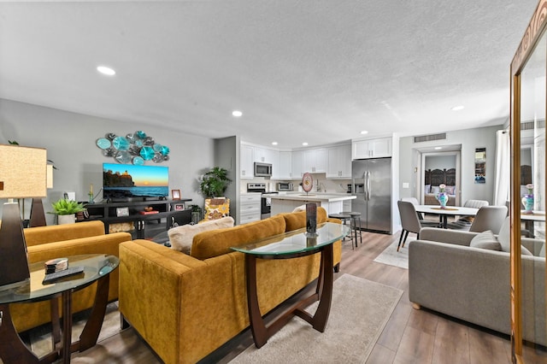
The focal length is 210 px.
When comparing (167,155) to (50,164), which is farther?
(167,155)

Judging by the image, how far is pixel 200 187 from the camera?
541cm

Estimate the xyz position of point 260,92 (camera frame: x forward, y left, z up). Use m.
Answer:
(2.77, 0.17, 1.16)

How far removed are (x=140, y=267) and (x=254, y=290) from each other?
0.80m

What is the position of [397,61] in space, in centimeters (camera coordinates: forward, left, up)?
(204, -119, 116)

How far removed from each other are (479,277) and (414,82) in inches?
81.1

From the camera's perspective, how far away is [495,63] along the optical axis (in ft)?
6.77

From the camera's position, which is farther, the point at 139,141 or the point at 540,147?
the point at 139,141

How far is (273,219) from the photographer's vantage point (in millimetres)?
1966

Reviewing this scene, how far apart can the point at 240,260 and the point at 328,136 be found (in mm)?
4453

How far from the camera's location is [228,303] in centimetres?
146

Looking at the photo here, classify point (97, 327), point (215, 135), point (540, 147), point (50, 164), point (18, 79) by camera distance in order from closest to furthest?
point (540, 147) < point (97, 327) < point (18, 79) < point (50, 164) < point (215, 135)

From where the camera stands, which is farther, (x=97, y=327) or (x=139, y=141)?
(x=139, y=141)

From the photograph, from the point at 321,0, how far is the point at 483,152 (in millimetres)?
5071

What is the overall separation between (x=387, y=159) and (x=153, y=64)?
4867 mm

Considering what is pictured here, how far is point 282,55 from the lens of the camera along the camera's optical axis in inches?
77.0

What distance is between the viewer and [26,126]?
126 inches

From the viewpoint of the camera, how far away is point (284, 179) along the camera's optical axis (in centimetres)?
756

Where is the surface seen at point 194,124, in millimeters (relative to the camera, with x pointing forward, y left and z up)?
(4301, 1592, 1162)

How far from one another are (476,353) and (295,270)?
138 centimetres

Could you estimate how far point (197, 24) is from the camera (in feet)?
5.21

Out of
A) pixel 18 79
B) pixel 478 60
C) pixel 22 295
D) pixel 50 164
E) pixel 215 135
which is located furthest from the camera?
pixel 215 135

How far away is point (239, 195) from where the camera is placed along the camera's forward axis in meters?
5.52
